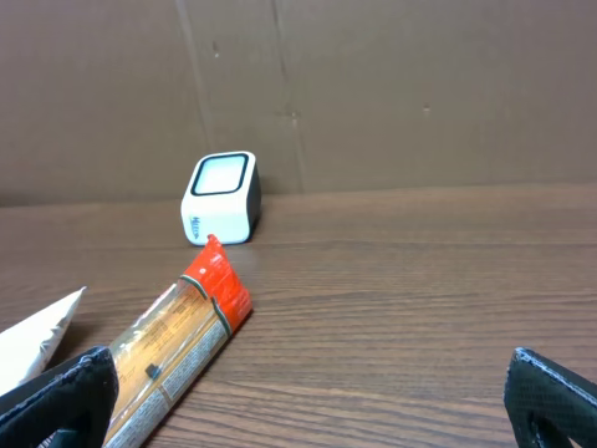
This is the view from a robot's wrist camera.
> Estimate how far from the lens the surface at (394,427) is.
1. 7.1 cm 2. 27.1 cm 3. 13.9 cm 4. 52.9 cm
2.
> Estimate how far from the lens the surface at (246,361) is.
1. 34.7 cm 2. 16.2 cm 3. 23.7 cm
1.
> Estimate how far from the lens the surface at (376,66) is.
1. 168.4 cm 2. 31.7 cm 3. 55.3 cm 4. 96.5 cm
3.
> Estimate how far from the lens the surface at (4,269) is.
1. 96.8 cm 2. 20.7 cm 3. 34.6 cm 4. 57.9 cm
4.
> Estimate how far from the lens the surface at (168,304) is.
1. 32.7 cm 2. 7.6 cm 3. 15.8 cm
1.
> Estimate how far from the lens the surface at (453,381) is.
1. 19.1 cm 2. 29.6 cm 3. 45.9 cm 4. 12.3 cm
2.
